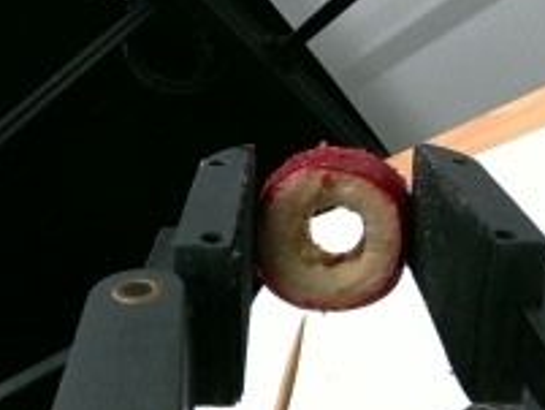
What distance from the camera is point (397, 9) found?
1611 millimetres

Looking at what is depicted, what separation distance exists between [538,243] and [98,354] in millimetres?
52

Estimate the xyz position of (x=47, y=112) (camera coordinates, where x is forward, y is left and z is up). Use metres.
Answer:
(1.319, 0.502, 0.208)

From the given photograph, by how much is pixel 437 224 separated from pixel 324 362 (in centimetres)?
32.4

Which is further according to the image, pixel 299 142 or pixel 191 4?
pixel 299 142

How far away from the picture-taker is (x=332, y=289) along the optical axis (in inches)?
4.31

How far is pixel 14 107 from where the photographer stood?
4.244 ft

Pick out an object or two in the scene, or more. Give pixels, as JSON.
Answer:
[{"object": "cored fruit slice", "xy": [313, 248]}]

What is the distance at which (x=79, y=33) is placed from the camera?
4.632 ft

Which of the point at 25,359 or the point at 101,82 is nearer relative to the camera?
the point at 25,359

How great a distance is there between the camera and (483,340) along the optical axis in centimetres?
7.7

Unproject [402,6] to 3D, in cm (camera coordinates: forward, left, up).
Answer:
(159.8, -36.5, 55.2)

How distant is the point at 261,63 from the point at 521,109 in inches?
44.22

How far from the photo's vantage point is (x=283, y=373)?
434 millimetres

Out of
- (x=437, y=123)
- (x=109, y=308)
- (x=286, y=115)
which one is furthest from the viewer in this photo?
(x=437, y=123)

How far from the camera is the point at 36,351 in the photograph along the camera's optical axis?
124.0 cm

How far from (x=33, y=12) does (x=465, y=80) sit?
1.143 m

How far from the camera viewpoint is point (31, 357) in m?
1.232
